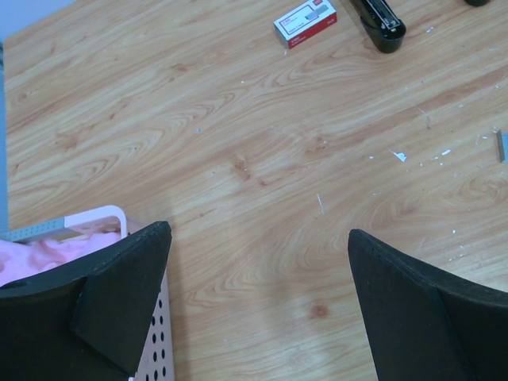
Measured left/right from the fingertips, the small red-and-white rectangular box @ column 314, row 15 sits 6.1 centimetres to the right.
Ignoring sideways offset, the small red-and-white rectangular box @ column 314, row 15 is ahead of the fingertips along the gripper's pointing direction by 32.5 centimetres.
